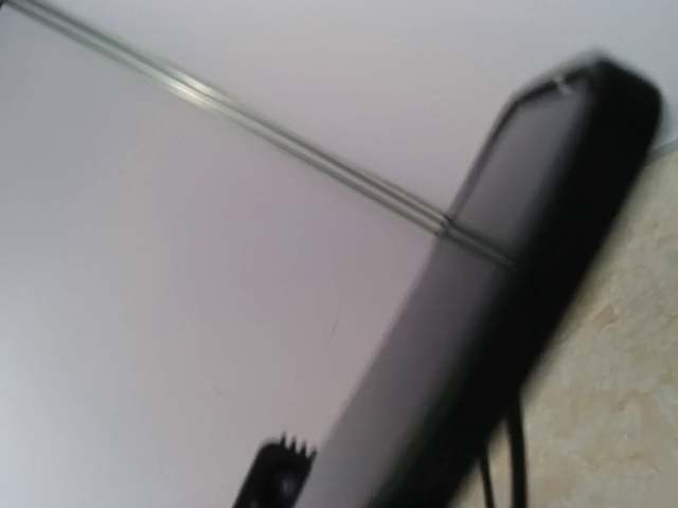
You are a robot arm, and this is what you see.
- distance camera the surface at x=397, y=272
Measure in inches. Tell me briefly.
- The surface at x=397, y=272 is at a depth of 35.6 inches.
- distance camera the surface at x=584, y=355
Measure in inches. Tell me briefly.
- The surface at x=584, y=355 is at a depth of 21.3 inches.
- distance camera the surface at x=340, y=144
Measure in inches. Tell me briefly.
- The surface at x=340, y=144 is at a depth of 34.4 inches.
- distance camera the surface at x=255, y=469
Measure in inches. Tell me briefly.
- The surface at x=255, y=469 is at a depth of 8.8 inches.
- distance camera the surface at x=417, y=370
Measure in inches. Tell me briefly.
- The surface at x=417, y=370 is at a depth of 3.7 inches.
